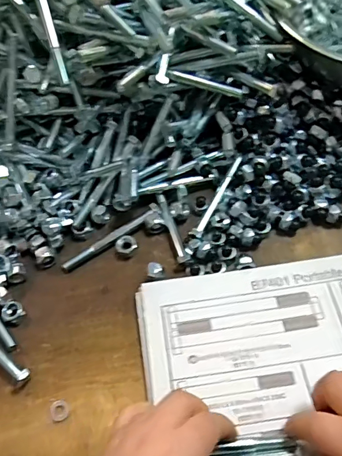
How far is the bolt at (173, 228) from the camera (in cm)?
42.4
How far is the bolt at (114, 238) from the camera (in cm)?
42.2
